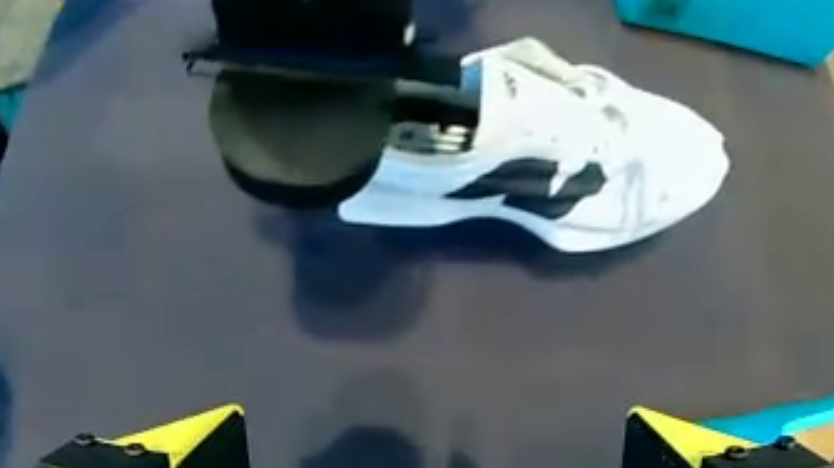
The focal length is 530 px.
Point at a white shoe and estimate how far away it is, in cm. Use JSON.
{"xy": [566, 165], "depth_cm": 30.4}
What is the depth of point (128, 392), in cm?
35.3
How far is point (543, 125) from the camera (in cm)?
28.7
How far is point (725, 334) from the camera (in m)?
0.42
